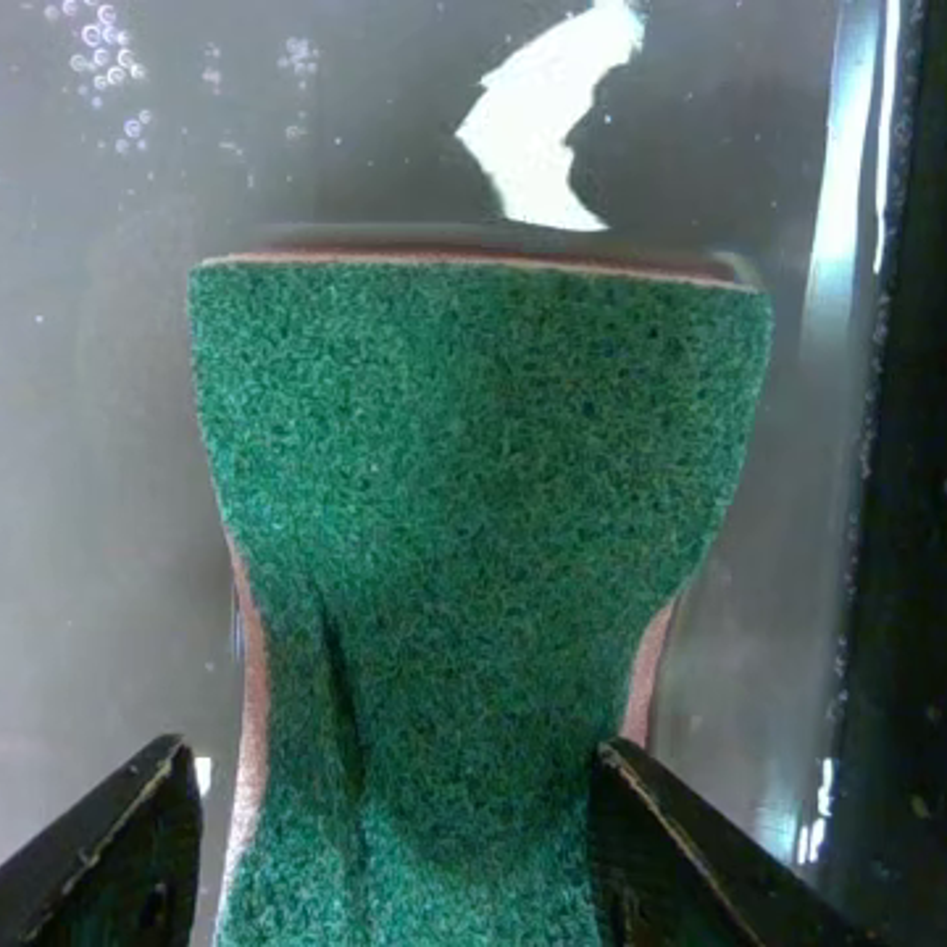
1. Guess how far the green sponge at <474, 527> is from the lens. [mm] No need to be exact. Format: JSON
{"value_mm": 83}
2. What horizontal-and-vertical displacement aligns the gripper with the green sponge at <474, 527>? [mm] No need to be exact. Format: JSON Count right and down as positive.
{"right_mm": 8, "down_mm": -31}
